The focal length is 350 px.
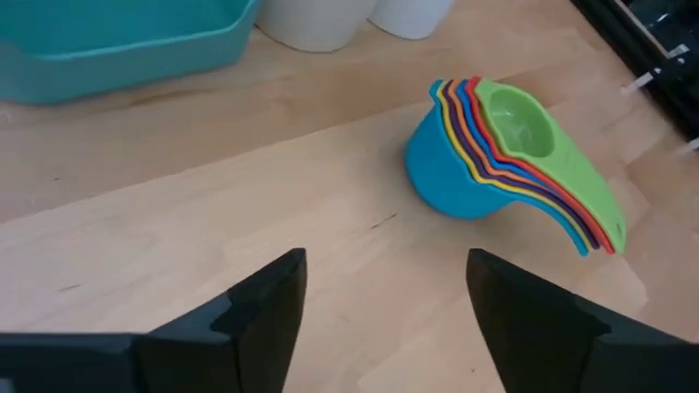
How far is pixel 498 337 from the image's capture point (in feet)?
0.284

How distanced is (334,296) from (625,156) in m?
0.388

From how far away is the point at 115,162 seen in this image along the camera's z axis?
0.176 metres

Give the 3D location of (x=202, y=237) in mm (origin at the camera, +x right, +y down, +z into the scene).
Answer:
(-75, 18, 176)

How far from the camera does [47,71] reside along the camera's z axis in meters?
0.154

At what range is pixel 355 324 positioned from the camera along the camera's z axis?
0.190m

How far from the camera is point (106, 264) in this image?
153 millimetres

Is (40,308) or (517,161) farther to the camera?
(517,161)

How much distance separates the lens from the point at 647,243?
0.338m

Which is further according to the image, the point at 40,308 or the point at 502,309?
the point at 40,308

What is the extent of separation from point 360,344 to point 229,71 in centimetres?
18.4

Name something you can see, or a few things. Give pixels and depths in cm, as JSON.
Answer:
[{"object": "blue cup", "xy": [448, 164], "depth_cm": 21.1}]

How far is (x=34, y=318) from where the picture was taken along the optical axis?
5.34 inches

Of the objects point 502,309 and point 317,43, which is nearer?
point 502,309

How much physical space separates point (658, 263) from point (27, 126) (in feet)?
1.586

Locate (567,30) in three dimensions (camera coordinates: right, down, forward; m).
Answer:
(0.294, -0.234, 0.479)

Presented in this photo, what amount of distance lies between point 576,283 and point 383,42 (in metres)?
0.254

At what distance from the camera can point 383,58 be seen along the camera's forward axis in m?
0.297
